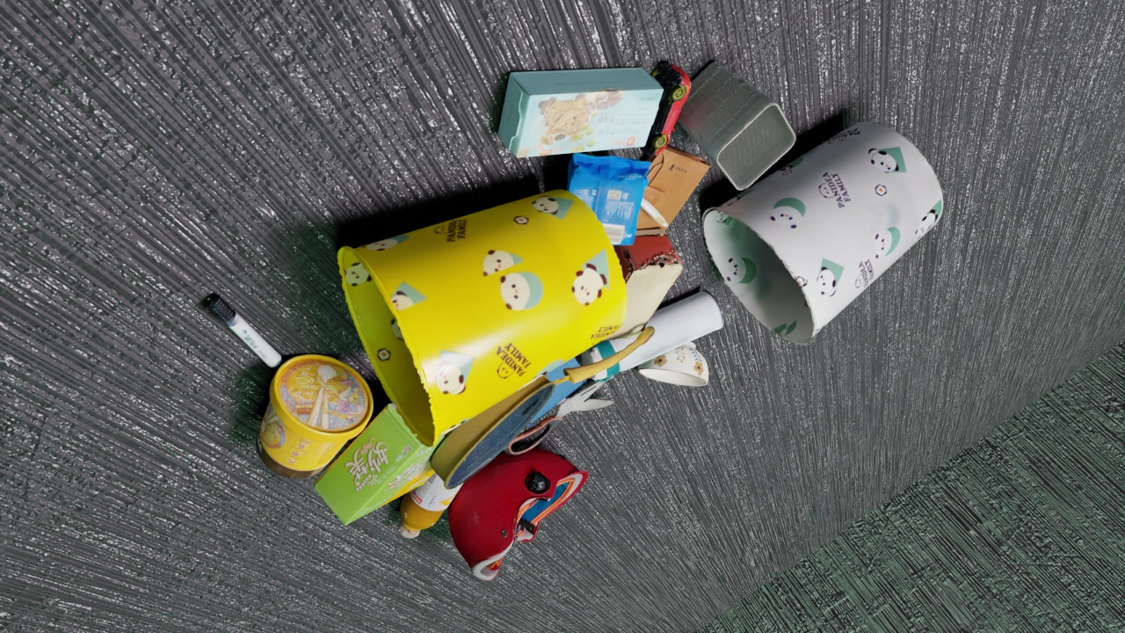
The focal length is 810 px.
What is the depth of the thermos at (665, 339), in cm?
123.8
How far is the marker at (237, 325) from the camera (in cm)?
88.6
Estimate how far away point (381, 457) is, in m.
1.027
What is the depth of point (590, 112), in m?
0.847
